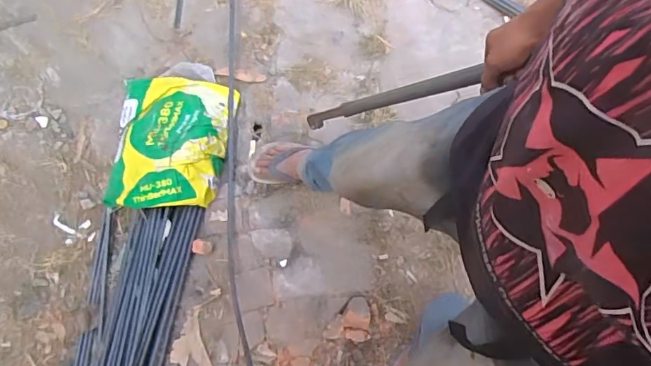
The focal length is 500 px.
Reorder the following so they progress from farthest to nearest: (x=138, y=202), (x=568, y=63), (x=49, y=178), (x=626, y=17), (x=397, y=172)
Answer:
(x=49, y=178) → (x=138, y=202) → (x=397, y=172) → (x=568, y=63) → (x=626, y=17)

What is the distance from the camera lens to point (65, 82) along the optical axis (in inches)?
54.48

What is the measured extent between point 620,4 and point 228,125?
1.174 m

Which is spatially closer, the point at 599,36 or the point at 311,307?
the point at 599,36

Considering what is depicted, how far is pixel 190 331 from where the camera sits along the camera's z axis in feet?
3.962

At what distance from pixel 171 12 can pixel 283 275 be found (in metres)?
0.845

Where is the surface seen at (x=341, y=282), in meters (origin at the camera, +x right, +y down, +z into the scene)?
(0.040, 0.248, 1.245)

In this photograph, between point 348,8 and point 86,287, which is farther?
point 348,8

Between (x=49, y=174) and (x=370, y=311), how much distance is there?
91.5 centimetres

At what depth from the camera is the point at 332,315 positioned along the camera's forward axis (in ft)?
3.997

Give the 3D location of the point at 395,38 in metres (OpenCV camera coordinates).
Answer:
(0.203, -0.417, 1.439)

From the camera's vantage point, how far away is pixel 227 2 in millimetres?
1466

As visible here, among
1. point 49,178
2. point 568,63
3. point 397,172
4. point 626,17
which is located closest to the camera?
point 626,17

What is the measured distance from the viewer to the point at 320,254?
1263mm

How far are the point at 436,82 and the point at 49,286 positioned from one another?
1068 millimetres

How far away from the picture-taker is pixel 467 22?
1461 millimetres

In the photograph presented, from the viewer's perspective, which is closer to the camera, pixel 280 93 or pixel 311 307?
pixel 311 307

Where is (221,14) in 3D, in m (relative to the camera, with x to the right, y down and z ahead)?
(-0.305, -0.493, 1.460)

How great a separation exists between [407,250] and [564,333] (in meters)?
0.947

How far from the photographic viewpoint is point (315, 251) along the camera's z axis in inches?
49.81

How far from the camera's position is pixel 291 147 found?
121.5cm

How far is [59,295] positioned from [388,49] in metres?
1.086

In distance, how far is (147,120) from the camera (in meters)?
1.293
